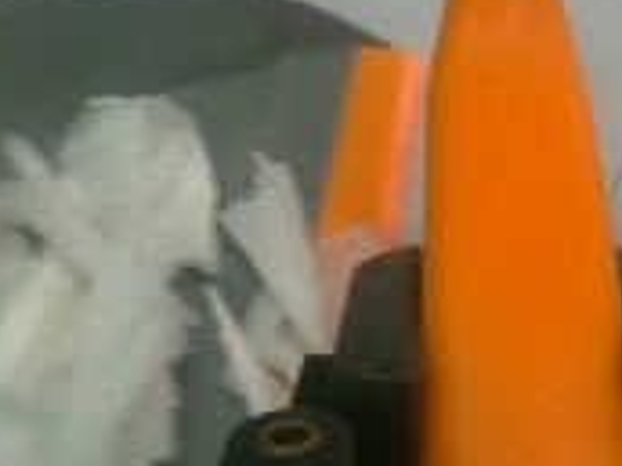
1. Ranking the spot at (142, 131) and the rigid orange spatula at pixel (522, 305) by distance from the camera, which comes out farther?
The spot at (142, 131)
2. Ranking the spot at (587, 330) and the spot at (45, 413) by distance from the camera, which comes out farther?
The spot at (45, 413)
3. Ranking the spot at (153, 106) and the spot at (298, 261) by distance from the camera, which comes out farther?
The spot at (153, 106)
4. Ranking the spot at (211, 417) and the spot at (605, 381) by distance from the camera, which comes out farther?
The spot at (211, 417)
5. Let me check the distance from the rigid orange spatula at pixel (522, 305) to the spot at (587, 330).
Approx. 0.8 cm
